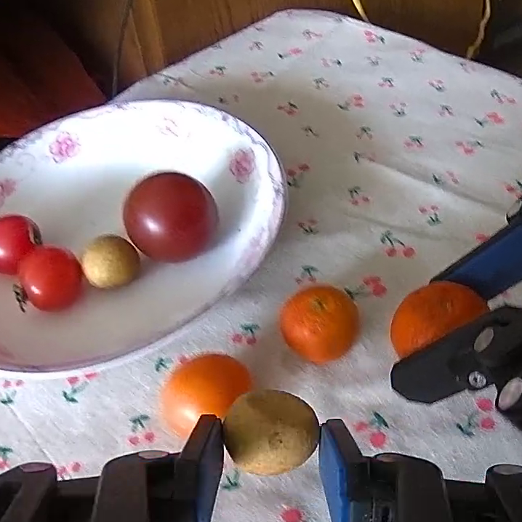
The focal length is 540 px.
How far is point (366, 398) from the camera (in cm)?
20.2
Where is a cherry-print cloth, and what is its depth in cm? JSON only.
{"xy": [406, 148], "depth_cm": 29.2}
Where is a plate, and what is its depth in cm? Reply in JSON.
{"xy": [70, 174], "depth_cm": 29.0}
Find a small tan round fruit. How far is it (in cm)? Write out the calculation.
Position in the image: (268, 427)
Edge pixels: (271, 390), (271, 475)
Apparent size = 475 − 390 = 85 px
True size ≈ 2.5 cm
Distance from the camera = focal length × true size ÷ apparent size = 540 × 2.5 ÷ 85 = 15.9 cm
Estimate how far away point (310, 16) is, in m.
0.393
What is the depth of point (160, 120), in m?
0.290
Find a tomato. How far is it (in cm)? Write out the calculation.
Position in the image: (171, 214)
Edge pixels: (136, 185), (206, 248)
Apparent size = √((206 − 136)² + (248 − 185)²) = 94 px
True size ≈ 4.1 cm
Distance from the camera = focal length × true size ÷ apparent size = 540 × 4.1 ÷ 94 = 23.6 cm
